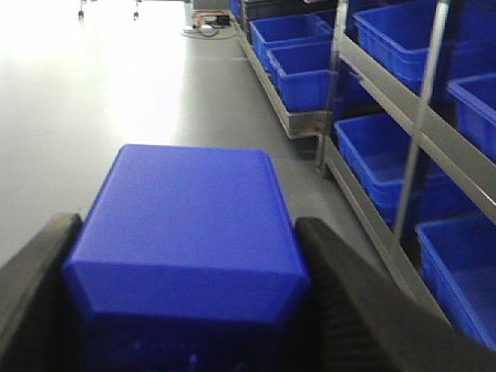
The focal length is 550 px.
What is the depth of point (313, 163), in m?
2.232
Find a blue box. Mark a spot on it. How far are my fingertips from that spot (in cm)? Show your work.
Where the fingertips would meet: at (191, 257), depth ≈ 12.0 cm
Blue box: at (186, 275), depth ≈ 9.1 cm
Forward = object depth - fingertip depth = 9.1 - 12.0 = -2.9 cm
Right of the fingertips ≈ -0.1 cm
Down from the fingertips ≈ -0.5 cm
Distance = √(forward² + right² + down²) = √((-2.9)² + (-0.1)² + (-0.5)²) = 2.9 cm
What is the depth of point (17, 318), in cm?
7.9
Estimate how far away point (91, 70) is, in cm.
322.3
